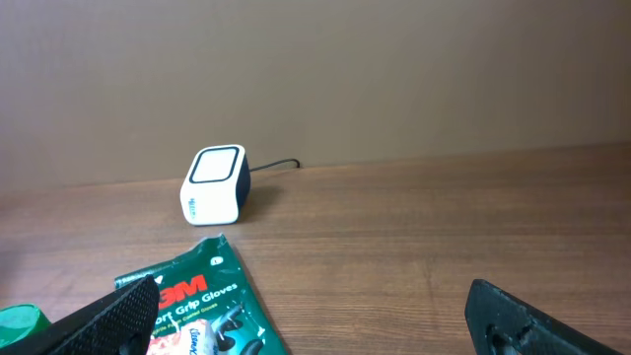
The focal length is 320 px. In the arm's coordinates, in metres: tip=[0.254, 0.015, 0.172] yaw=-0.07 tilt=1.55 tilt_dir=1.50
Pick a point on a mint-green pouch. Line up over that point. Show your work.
Mint-green pouch: pixel (207, 292)
Spot straight below the gripper: below the picture
Offset right in the picture ≈ -0.137 m
Offset up in the picture ≈ 0.183 m
Picture right, in the arm's axes = (cos(yaw), sin(yaw)) = (cos(-0.07), sin(-0.07)) = (0.998, -0.070)
Picture up, in the arm's axes = (-sin(yaw), cos(yaw)) = (0.070, 0.998)
Move = offset right · picture right + offset up · picture up = -0.137 · (0.998, -0.070) + 0.183 · (0.070, 0.998) = (-0.124, 0.192) m
New position = tip + move = (0.254, 0.015) + (-0.124, 0.192) = (0.130, 0.207) m
Length of the move = √((-0.124)² + 0.192²) = 0.229 m
Lined up before moving (within 0.02 m)? 0.229 ≥ 0.02, so no
